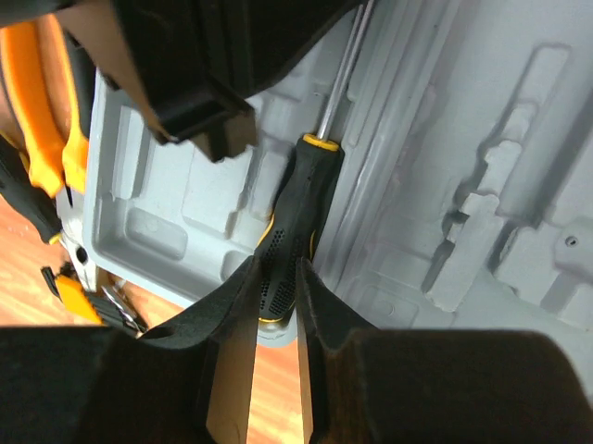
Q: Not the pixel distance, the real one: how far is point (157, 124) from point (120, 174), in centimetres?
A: Approximately 11.8 cm.
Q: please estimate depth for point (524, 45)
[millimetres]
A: Around 126 mm.
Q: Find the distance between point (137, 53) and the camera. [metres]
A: I'd say 0.063 m.
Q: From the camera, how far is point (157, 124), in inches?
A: Estimated at 2.9 in.
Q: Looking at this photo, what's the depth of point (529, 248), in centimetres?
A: Close to 14.3 cm.
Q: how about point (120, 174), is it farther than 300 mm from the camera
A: no
